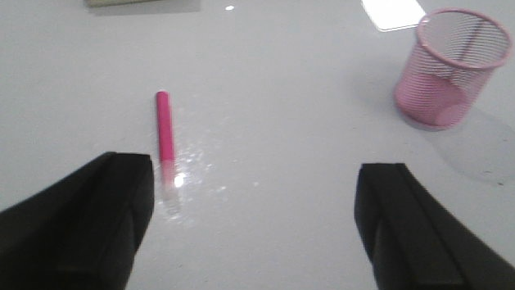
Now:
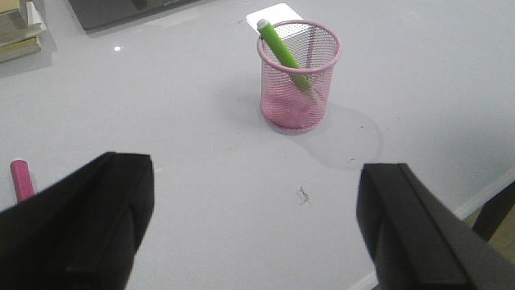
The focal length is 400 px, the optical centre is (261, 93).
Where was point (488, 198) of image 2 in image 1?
out of view
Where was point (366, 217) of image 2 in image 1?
on the gripper
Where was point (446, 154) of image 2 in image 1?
out of view
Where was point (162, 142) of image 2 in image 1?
[289, 104]
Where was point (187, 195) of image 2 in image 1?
[305, 160]
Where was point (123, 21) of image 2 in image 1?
out of view
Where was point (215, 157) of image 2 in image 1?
[338, 132]
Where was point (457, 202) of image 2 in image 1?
out of view
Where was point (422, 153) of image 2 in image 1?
out of view
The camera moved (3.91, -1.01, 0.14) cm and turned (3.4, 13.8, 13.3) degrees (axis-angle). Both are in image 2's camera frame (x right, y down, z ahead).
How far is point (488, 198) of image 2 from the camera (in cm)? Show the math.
Same point in image 1: out of view, so can't triangulate
Estimated depth ≈ 40.8 cm
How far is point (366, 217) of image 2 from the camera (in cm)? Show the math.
Same point in image 1: it moves with the camera, so can't triangulate
Estimated depth ≈ 10.2 cm
